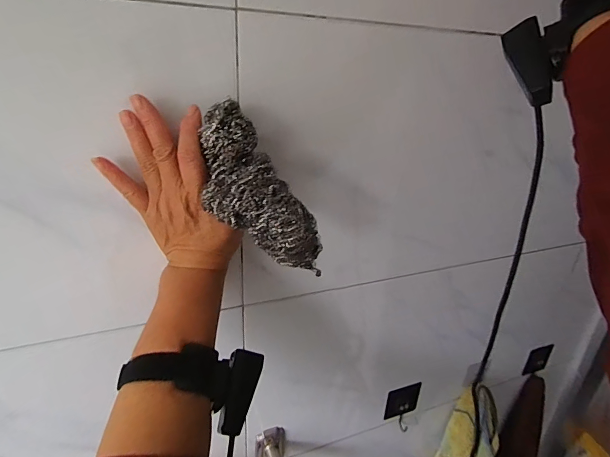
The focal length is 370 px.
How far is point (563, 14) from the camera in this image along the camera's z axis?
0.305 meters

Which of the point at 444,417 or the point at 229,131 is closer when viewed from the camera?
the point at 229,131

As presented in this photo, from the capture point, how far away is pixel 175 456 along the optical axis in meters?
0.263

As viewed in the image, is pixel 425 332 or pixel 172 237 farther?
pixel 425 332

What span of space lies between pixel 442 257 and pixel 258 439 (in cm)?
36.2

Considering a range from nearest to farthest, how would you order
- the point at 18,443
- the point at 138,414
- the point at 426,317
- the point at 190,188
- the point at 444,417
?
the point at 138,414 < the point at 190,188 < the point at 18,443 < the point at 426,317 < the point at 444,417

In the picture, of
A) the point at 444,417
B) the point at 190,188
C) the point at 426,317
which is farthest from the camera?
the point at 444,417

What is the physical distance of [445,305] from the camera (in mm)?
587

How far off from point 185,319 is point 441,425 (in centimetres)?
63.5

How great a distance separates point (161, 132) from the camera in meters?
0.306

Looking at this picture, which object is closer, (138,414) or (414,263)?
(138,414)

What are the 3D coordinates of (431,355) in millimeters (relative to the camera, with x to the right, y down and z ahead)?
(213, 214, 629)

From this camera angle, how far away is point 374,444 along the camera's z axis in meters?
0.665

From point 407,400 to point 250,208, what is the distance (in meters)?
0.517

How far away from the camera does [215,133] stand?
0.974 feet

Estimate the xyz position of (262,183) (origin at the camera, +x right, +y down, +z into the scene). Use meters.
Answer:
(-0.033, -0.035, 0.291)

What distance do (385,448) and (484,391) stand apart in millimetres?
211

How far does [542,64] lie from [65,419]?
601mm

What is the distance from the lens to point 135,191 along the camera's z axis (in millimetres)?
322

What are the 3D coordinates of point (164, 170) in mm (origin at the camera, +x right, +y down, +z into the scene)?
(-119, -49, 315)

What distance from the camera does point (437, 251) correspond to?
0.515 metres

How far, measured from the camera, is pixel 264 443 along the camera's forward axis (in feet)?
1.762

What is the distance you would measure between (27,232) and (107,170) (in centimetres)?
80.1
